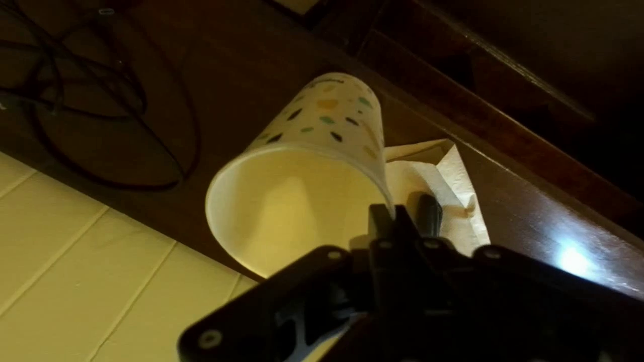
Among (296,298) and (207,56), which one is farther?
(207,56)

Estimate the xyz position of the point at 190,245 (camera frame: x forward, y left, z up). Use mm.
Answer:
(408, 148, -69)

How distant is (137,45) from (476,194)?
10.61 inches

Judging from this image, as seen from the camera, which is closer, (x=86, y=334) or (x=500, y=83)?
(x=86, y=334)

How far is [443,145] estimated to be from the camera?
0.252 m

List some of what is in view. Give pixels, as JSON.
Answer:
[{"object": "cup", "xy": [327, 118]}]

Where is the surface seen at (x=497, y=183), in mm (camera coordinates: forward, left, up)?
(263, -123, 0)

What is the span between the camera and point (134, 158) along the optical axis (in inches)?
13.43

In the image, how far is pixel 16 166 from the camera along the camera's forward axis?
385 millimetres

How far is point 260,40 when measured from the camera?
24.0cm

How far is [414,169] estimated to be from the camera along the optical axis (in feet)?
0.864

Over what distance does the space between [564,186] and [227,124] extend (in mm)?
338

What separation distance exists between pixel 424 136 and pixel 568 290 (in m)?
0.164

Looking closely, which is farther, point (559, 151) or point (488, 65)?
point (488, 65)

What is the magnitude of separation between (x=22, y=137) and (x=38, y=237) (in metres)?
0.098

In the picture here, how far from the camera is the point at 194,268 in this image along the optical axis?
1.328 feet

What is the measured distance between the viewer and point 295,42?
0.771 feet

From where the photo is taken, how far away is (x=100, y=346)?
0.325 m
